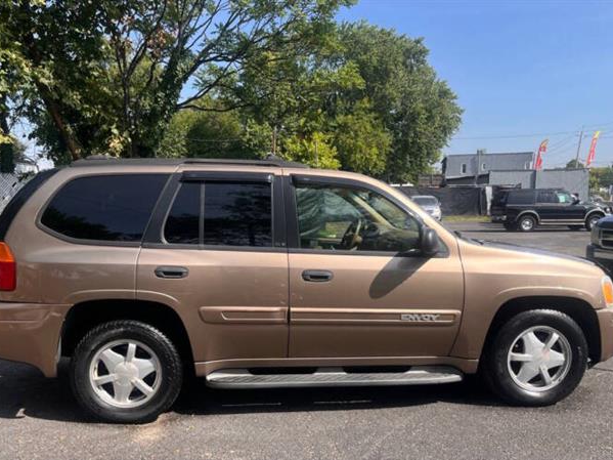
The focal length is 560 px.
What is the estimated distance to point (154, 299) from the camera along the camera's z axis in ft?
12.7

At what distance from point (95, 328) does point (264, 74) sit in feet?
42.6

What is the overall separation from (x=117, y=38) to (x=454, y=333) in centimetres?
1188

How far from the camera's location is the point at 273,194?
4.19 metres

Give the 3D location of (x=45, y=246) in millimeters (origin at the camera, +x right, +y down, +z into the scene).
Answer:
(-1848, 116, 3902)

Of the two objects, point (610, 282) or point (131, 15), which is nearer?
point (610, 282)

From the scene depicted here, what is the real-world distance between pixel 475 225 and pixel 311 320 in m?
27.6

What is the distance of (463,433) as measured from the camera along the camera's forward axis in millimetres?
3830

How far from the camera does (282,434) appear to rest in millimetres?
3802

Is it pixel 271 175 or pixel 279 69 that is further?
pixel 279 69

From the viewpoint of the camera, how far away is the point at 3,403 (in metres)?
4.33

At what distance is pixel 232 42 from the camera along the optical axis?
15416 mm

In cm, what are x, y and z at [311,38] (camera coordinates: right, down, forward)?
(14, -528, 1533)

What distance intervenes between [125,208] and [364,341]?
2.01m

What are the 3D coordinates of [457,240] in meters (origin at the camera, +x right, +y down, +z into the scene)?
(1.15, 0.08, 4.25)

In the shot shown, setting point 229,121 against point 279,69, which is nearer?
point 279,69

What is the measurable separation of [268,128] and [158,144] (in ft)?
22.6

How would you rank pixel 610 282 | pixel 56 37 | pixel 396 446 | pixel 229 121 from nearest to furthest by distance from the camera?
pixel 396 446, pixel 610 282, pixel 56 37, pixel 229 121

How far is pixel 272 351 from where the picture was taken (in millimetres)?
4062

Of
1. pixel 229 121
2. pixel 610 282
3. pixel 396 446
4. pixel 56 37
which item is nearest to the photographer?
pixel 396 446

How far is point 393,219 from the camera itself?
4330 mm

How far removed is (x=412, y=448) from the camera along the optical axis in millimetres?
3612

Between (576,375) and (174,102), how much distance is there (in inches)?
497
